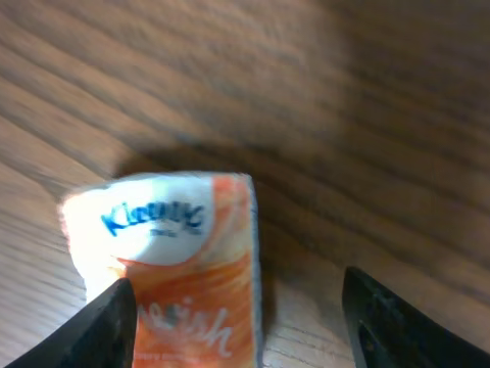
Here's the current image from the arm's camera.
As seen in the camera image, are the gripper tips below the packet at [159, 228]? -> Yes.
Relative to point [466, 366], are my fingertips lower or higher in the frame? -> The fingertips are higher in the frame.
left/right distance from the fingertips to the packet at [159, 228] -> Roughly 0.019 m left.
